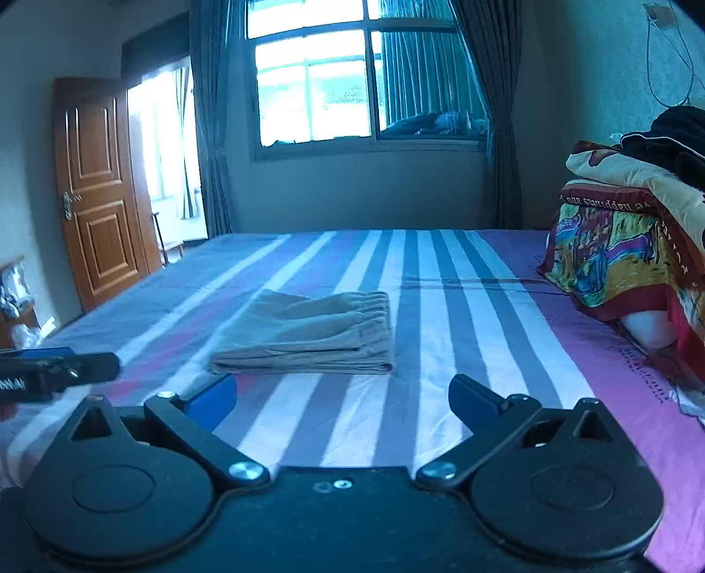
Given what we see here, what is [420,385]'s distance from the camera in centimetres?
41.6

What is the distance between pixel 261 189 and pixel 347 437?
6.340ft

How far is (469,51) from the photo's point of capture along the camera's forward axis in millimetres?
1486

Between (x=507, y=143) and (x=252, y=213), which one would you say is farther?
(x=252, y=213)

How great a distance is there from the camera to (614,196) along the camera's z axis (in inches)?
20.23

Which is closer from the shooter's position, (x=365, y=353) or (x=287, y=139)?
(x=365, y=353)

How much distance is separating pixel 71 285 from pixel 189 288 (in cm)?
176.3

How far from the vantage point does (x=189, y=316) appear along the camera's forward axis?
677 millimetres

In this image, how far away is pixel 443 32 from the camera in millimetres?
1680

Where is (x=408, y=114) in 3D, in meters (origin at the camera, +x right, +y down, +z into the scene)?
(0.402, -1.276, 2.003)

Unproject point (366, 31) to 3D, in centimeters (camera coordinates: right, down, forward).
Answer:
(11.2, -187.0, 174.0)

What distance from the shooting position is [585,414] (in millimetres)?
68

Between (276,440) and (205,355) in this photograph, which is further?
(205,355)

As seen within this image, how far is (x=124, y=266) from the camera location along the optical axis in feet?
6.977

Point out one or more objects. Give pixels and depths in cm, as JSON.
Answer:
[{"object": "door", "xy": [99, 190], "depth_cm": 177.2}, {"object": "curtains", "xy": [489, 109], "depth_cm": 157.7}, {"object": "folded pants", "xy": [308, 333], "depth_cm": 54.2}, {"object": "striped bed", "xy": [484, 335], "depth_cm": 52.2}, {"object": "colourful blanket", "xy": [617, 260], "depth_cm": 49.5}]

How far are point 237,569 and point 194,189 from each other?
4056mm

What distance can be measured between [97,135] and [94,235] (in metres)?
0.755

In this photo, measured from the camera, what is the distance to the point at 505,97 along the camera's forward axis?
60.31 inches
